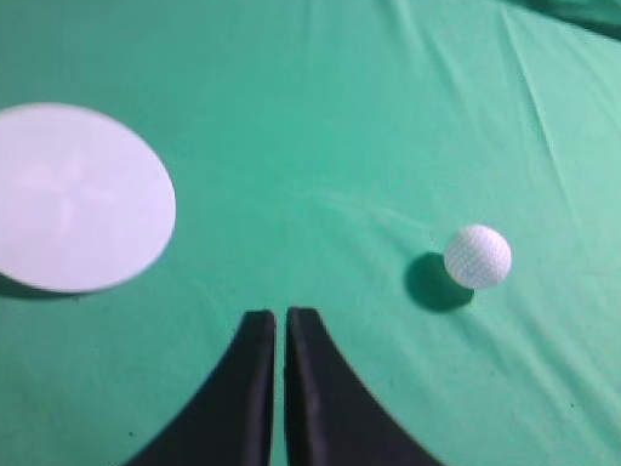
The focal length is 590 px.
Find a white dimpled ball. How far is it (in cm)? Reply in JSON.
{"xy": [477, 255], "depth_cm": 36.6}
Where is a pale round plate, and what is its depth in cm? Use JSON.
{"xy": [60, 197], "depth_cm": 32.7}
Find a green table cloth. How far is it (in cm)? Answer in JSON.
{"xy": [342, 108], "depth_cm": 47.3}
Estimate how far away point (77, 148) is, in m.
0.349
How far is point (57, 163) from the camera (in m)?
0.339
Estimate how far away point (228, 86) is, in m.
0.445
